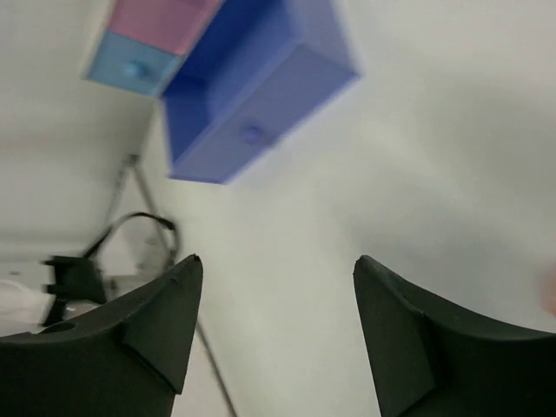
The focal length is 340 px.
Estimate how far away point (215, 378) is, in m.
0.418
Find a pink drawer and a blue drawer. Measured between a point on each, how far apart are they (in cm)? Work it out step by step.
Pink drawer: pixel (168, 25), depth ≈ 33.6 cm
Blue drawer: pixel (126, 64), depth ≈ 37.1 cm
Gap in the image plane ≈ 6.3 cm
Depth gap = 37.1 - 33.6 = 3.5 cm
Distance = √(gap in the image plane² + depth gap²) = √(6.3² + 3.5²) = 7.2 cm
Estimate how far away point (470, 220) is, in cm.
21.6
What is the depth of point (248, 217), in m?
0.393
